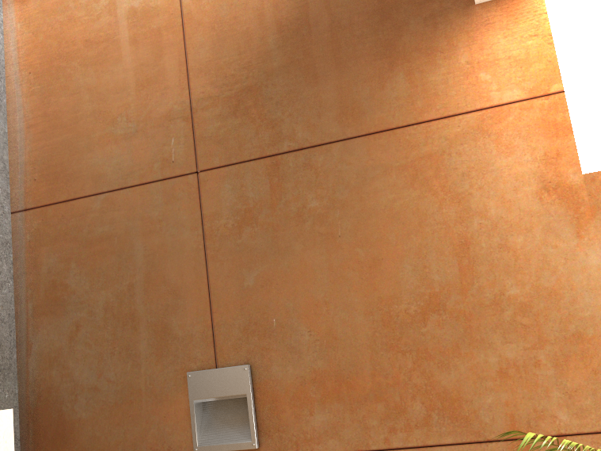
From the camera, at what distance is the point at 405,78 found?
2.26m

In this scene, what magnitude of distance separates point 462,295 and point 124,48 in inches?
59.8

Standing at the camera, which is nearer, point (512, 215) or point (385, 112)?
point (512, 215)

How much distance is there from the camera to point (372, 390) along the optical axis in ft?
7.04

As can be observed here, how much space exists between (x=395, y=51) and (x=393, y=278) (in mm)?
738

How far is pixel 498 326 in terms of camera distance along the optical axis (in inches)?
81.3

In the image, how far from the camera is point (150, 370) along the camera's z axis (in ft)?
7.80

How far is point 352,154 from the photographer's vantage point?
228 cm

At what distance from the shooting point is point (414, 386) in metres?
2.11

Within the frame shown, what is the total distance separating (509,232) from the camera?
210 cm

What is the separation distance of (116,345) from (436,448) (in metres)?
1.12

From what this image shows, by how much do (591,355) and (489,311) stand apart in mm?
291

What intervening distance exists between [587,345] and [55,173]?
1.91 m

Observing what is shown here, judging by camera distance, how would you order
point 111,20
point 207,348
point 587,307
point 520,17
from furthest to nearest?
point 111,20 > point 207,348 > point 520,17 > point 587,307

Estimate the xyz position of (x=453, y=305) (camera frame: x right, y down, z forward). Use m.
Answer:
(0.45, 0.24, 2.11)

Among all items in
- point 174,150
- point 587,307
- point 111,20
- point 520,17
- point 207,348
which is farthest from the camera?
point 111,20

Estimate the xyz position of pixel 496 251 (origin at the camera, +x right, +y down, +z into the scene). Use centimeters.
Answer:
(58, 8, 210)

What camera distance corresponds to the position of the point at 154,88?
254 cm

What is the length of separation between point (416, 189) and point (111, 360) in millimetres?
1193

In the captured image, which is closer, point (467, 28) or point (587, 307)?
point (587, 307)

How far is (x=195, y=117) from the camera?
247cm

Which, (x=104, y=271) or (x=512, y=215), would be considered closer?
(x=512, y=215)

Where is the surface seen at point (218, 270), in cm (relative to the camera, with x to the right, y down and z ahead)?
(-27, 15, 236)
